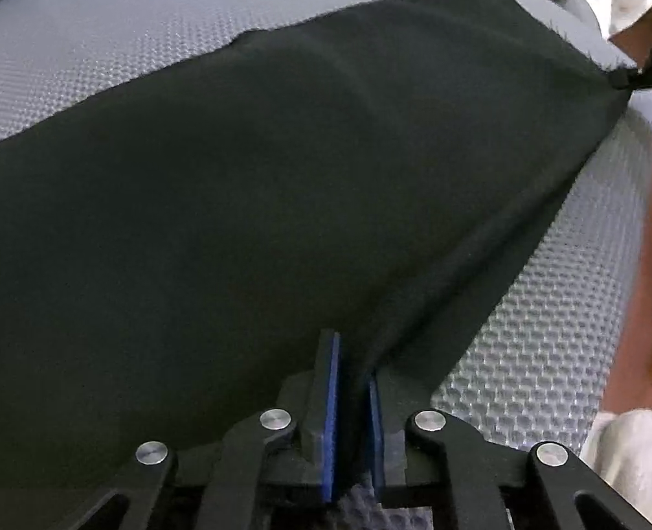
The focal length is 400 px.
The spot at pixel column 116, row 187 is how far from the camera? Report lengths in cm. Somewhere near 13.7 centimeters.
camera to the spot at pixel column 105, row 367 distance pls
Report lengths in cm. It's 10.8 centimeters away.
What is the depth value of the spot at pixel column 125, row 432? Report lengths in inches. It's about 4.0 inches away.
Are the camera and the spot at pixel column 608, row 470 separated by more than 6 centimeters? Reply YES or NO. YES.
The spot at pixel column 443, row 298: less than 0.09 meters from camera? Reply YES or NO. NO.
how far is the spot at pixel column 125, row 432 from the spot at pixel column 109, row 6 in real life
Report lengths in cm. 28.7 centimeters
